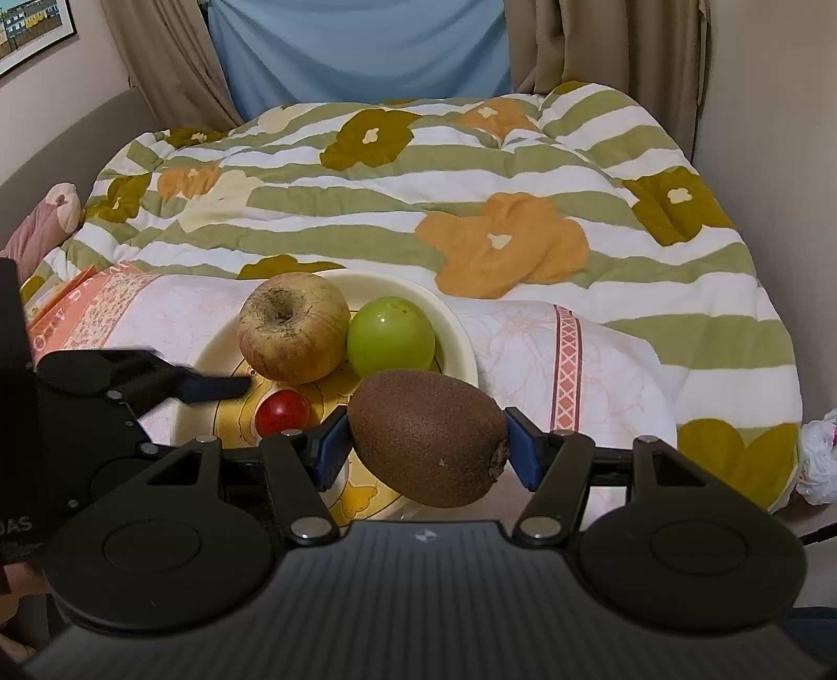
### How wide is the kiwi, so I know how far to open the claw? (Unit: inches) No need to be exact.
My estimate is 2 inches.

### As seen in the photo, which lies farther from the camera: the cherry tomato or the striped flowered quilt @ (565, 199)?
The striped flowered quilt, it's more distant.

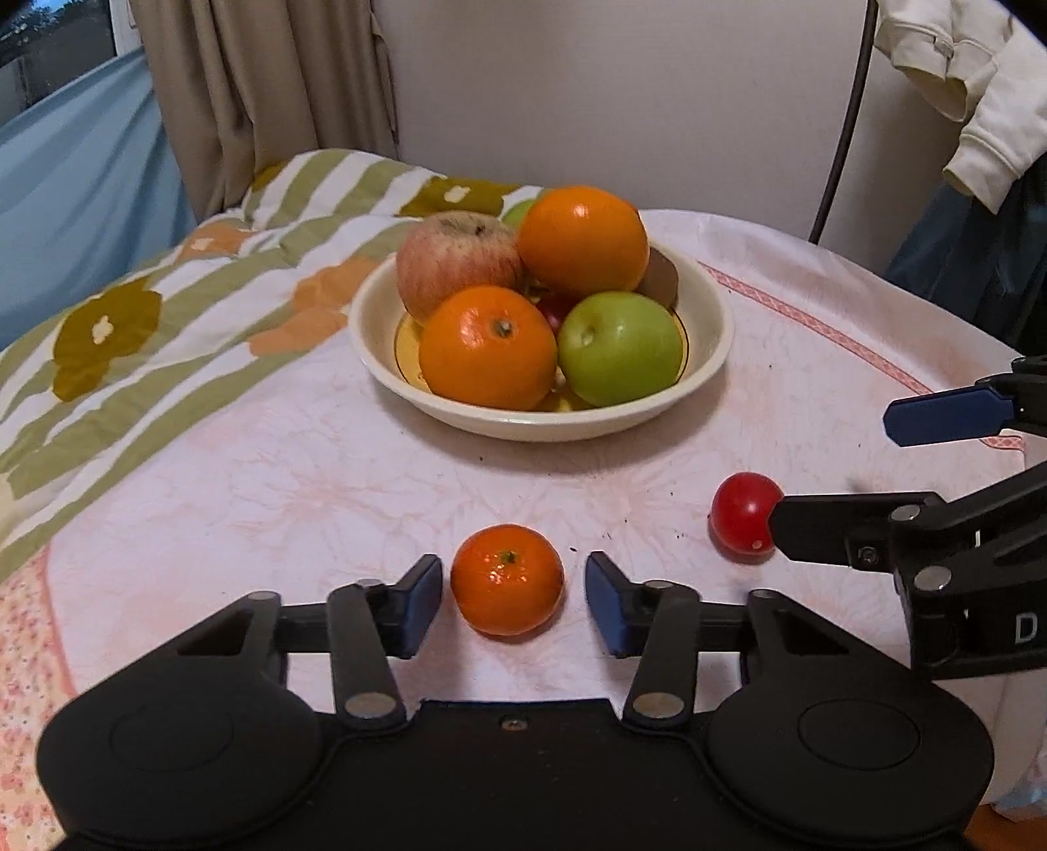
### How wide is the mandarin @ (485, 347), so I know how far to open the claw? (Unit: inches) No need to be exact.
My estimate is 2 inches.

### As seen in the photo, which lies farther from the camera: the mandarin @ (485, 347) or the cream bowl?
The cream bowl, it's more distant.

